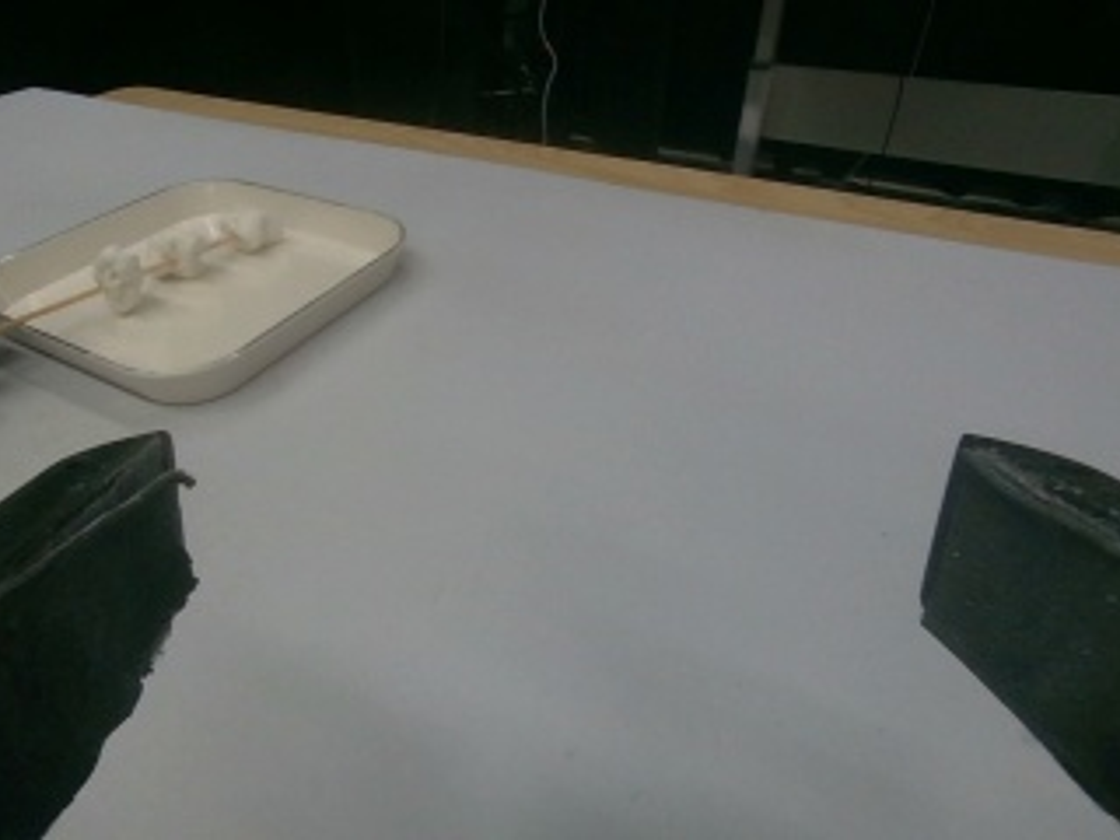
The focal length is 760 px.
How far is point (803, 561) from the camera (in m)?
0.213
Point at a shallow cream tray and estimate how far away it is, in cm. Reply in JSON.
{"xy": [222, 323], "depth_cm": 32.0}
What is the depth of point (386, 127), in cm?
59.2
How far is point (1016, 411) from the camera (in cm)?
26.2
